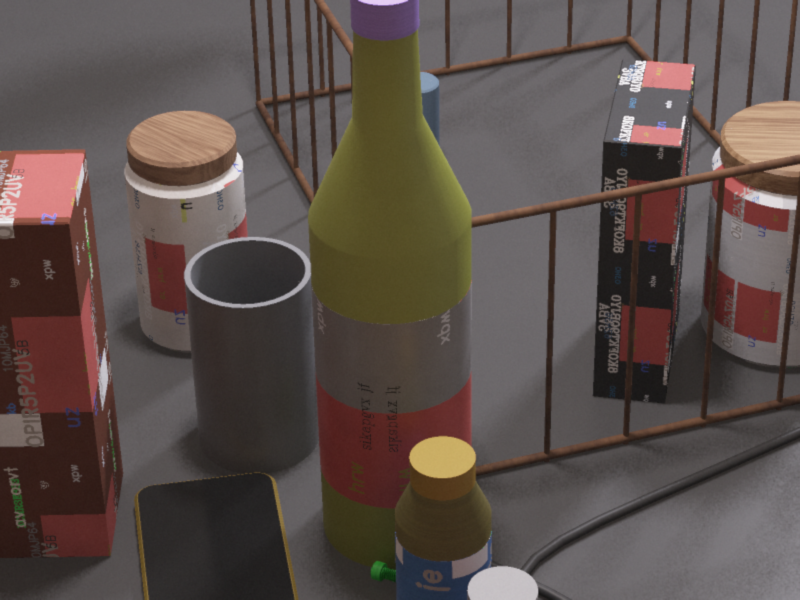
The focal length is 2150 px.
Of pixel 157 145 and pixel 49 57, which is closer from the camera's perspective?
pixel 157 145

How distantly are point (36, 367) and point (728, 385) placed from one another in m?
0.396

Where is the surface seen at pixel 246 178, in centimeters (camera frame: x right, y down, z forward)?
(-9.9, -7.8, 138.2)

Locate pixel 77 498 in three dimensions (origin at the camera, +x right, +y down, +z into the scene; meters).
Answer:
(-0.159, 0.098, 1.060)

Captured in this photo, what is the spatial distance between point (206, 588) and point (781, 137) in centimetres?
39.4

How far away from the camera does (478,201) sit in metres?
1.354

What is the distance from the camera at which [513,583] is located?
92.0 cm

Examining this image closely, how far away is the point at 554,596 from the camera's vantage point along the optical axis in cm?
104.5

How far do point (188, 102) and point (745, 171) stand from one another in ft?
1.672

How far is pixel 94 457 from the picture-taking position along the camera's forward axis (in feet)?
3.431

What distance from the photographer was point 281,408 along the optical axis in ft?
3.657

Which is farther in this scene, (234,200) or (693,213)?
(693,213)

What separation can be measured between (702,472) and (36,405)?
347mm

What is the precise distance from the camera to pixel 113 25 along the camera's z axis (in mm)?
1561

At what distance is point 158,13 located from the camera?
5.170 feet

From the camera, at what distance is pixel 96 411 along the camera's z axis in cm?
104.3

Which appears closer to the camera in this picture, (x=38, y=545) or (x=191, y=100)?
(x=38, y=545)
